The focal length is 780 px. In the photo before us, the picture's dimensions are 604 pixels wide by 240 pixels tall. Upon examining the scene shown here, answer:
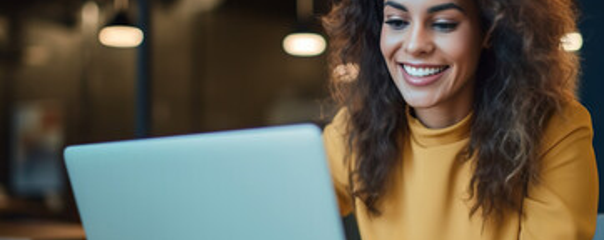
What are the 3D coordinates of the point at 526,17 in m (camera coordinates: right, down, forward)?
(0.39, -0.18, 1.37)

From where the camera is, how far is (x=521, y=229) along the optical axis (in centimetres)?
127

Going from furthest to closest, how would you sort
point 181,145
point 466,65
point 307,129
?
point 466,65, point 181,145, point 307,129

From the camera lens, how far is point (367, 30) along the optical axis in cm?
161

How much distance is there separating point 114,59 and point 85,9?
65cm

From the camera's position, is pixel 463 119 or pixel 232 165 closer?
pixel 232 165

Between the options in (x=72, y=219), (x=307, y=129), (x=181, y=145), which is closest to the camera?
(x=307, y=129)

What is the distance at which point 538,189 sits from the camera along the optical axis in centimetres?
125

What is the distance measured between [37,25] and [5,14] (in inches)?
30.4

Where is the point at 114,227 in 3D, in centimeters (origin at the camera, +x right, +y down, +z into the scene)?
(-21, 12, 85)

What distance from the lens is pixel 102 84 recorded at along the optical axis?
685 centimetres

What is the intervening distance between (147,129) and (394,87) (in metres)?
3.97

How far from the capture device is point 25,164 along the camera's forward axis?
5831 mm

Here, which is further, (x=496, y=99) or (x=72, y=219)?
(x=72, y=219)

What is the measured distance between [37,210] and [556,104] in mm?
5042

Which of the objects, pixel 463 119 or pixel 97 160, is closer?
pixel 97 160

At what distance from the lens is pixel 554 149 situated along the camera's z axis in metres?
1.27

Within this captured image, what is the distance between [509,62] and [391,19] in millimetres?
227

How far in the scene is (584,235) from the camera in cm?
120

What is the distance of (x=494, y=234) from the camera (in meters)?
1.29

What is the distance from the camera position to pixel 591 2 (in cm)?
271

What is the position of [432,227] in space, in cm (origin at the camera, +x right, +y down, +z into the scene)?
(22, 18, 133)
